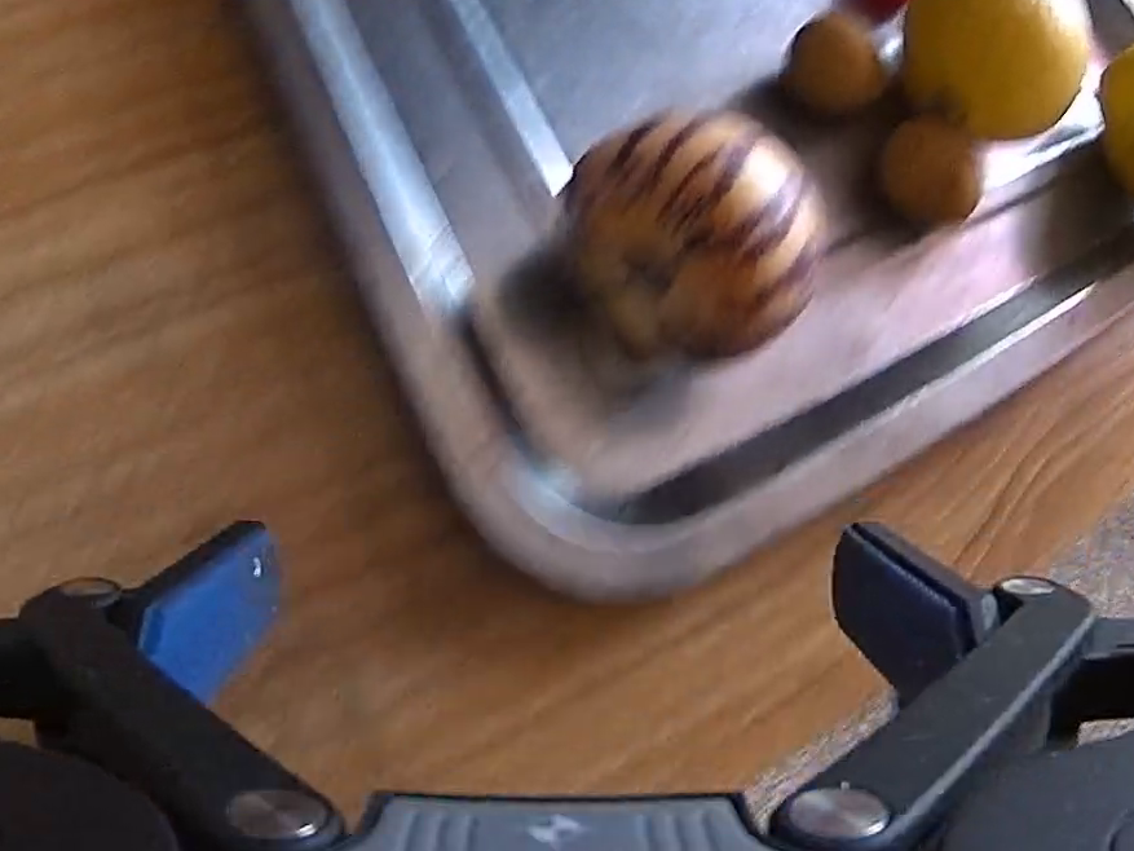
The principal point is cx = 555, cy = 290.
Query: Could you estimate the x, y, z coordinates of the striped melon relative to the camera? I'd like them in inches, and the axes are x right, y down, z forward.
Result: (1.0, -0.5, 6.8)
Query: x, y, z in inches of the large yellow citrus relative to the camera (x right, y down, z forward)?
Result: (4.5, -2.7, 8.7)
